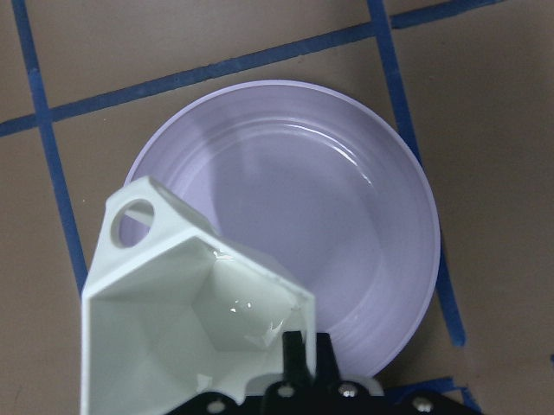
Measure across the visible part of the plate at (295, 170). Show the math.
Physical size ≈ 18.4 cm
Edge pixels: (196, 100), (428, 303)
Apparent size = √((428 - 196)² + (303 - 100)²) = 308 px
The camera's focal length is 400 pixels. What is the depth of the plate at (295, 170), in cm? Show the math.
Distance from the camera = focal length · physical size / apparent size = 400 · 18.4 / 308 = 23.9 cm
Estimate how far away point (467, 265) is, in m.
0.260
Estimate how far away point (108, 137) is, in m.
0.276
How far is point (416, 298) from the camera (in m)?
0.243
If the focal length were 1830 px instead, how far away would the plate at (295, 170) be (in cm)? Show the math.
Distance from the camera = focal length · physical size / apparent size = 1830 · 18.4 / 308 = 109.3 cm
